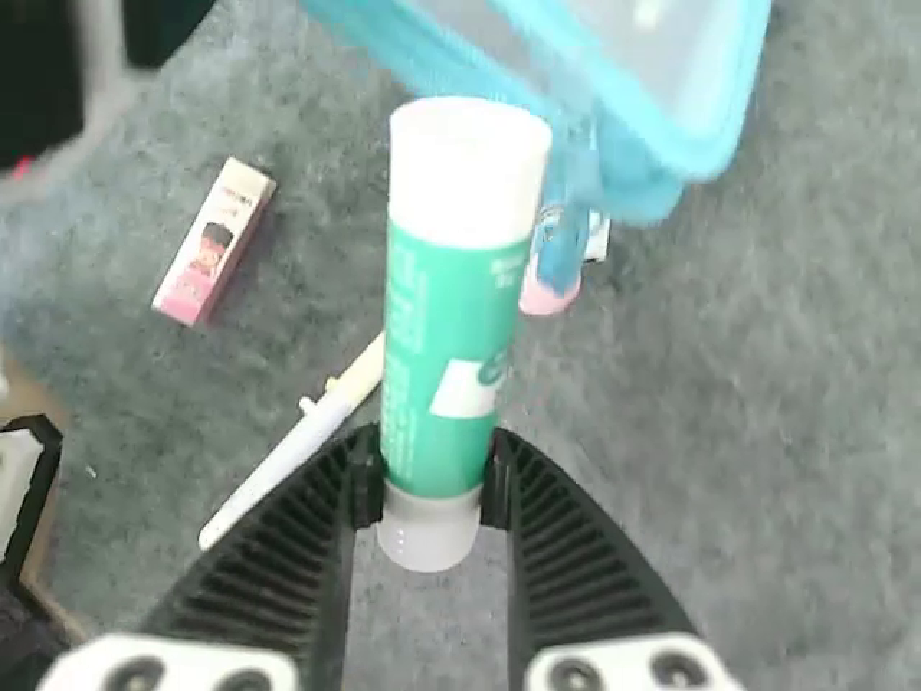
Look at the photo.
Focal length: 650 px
Prompt: Ranking the glue stick and the white pen by distance from the camera, which comes out farther?
Response: The white pen

Prompt: How much is the width of the glue stick? [mm] Roughly is fine. Write numbers in words.
Response: Twenty-one millimetres

Prompt: Where along the depth axis is the grey felt-like mat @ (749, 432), counting from the camera? [mm] Roughly is fine. Write numbers in words.
Response: Two hundred fifty-eight millimetres

